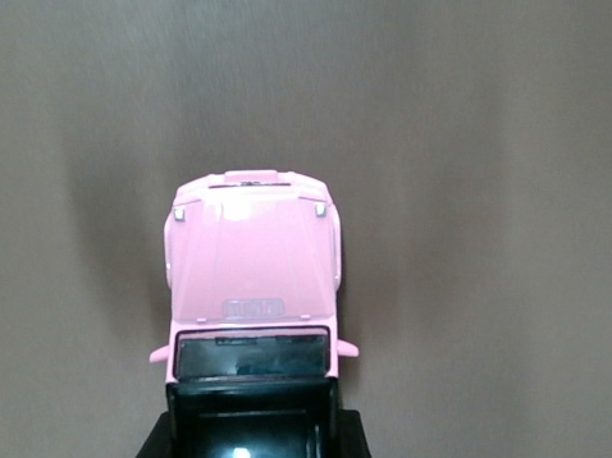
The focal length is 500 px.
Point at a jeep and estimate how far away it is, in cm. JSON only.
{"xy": [251, 270], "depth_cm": 13.8}
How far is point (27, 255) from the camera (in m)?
0.160
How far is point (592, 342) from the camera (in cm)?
17.3
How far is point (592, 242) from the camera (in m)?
0.167
